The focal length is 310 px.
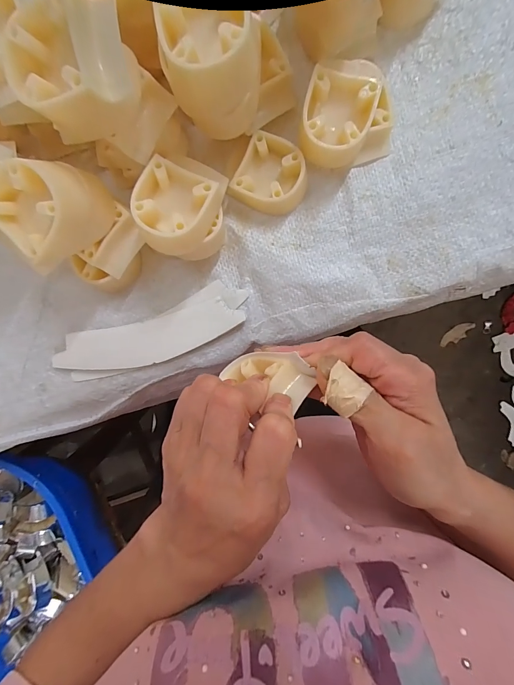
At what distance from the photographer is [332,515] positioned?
0.21 m

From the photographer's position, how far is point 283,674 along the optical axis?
148 millimetres

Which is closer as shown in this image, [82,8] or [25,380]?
[82,8]

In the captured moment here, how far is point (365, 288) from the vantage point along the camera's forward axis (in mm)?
242

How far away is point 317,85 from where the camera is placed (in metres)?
0.20

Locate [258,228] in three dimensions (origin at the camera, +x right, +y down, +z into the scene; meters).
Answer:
(0.001, -0.090, 0.241)

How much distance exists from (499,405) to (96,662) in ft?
3.70

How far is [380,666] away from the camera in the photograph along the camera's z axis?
0.464 ft

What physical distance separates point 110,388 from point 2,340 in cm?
9.8

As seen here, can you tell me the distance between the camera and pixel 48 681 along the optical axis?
0.19 metres

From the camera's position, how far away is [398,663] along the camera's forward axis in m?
0.14

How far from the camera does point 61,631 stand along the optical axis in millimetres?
205

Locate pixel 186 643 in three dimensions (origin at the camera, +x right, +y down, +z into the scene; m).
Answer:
(-0.035, 0.150, 0.161)

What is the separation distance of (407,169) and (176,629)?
1.070 feet

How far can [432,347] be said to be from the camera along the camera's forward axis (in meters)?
0.94

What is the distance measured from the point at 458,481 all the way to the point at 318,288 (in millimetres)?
147

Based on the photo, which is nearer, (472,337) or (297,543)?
(297,543)

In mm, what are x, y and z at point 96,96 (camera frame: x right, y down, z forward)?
(-78, -120, 146)

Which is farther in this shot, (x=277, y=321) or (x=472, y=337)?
(x=472, y=337)

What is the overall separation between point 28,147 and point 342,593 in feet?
1.21

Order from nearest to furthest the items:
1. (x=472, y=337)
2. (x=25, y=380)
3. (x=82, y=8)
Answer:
1. (x=82, y=8)
2. (x=25, y=380)
3. (x=472, y=337)

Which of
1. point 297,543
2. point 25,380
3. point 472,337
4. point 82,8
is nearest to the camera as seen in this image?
point 82,8

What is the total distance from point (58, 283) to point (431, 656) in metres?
0.32
